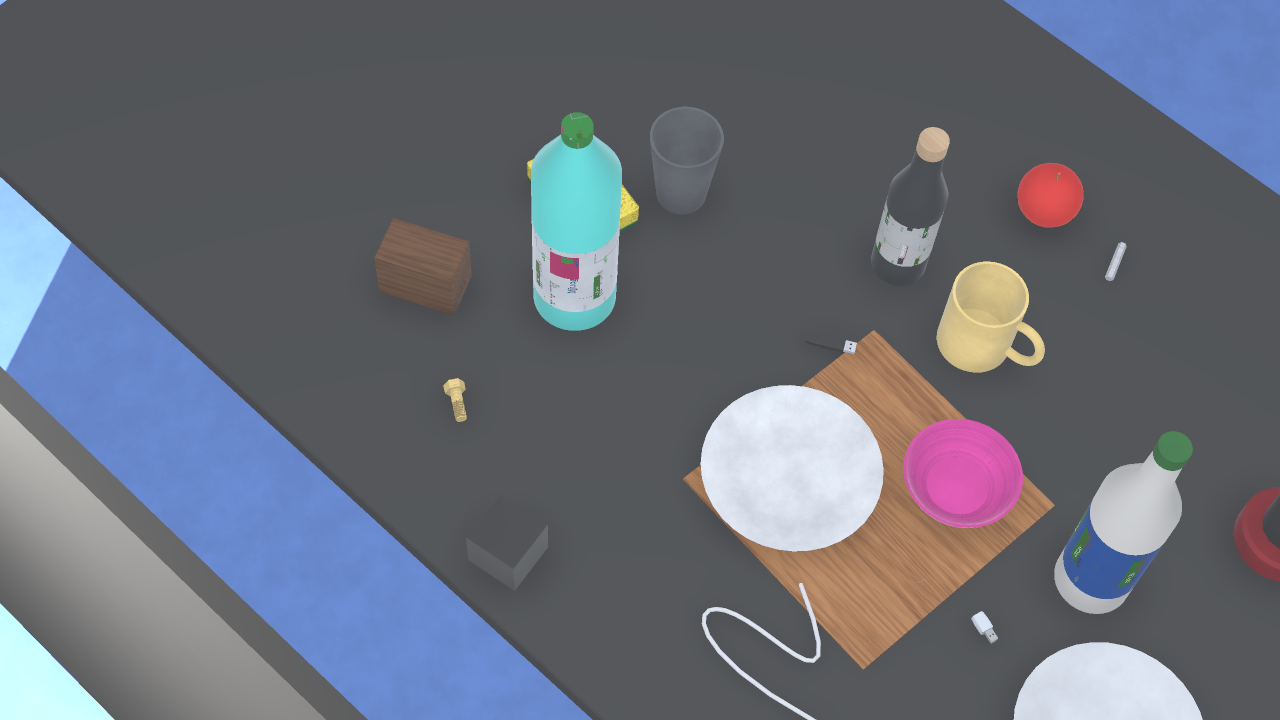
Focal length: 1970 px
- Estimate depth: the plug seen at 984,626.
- Its depth is about 6.3 ft.
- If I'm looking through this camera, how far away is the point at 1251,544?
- Its depth is about 6.4 ft.
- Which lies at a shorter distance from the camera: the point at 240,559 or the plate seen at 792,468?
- Looks like the plate seen at 792,468.
